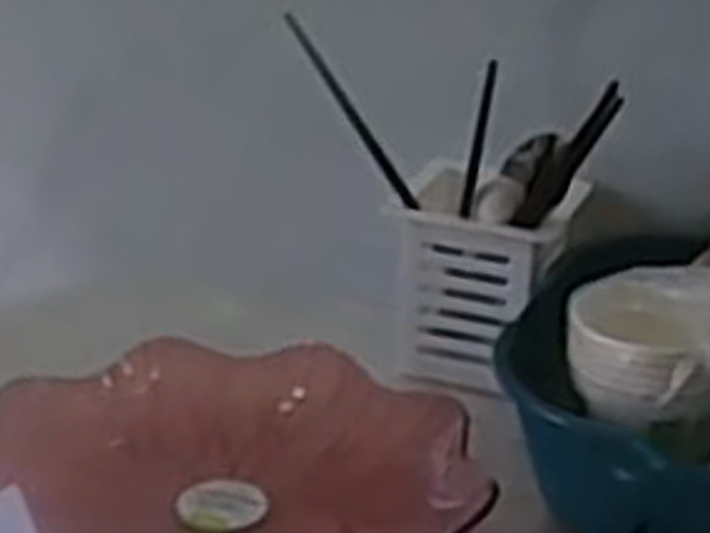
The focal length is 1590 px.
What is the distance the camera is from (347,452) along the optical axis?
2.471ft

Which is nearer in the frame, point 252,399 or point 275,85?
point 252,399

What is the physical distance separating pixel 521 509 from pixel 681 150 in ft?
0.693

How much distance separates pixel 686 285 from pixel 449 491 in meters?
0.142

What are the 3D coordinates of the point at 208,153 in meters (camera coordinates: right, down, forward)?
(-0.084, -0.064, 0.915)

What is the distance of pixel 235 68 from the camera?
2.943 ft

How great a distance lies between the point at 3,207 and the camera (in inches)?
37.99

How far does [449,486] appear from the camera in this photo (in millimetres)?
714

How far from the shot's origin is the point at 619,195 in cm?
82.8

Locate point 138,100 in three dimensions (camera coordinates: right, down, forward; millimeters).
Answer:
(-124, -95, 924)

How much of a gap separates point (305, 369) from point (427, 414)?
0.072 meters

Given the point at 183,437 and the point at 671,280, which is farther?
the point at 183,437

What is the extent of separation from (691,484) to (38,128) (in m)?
0.478

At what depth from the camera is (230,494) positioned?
713mm

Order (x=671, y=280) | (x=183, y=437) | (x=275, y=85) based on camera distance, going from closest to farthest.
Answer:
1. (x=671, y=280)
2. (x=183, y=437)
3. (x=275, y=85)

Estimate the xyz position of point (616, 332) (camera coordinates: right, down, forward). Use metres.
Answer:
(0.109, 0.028, 0.661)

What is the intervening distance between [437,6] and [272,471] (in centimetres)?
27.2

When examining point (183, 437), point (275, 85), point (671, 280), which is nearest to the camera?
point (671, 280)

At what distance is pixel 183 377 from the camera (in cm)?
79.1

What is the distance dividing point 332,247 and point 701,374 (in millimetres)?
281

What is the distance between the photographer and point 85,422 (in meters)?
0.758

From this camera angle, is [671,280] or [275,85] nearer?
[671,280]

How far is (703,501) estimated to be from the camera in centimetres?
63.8
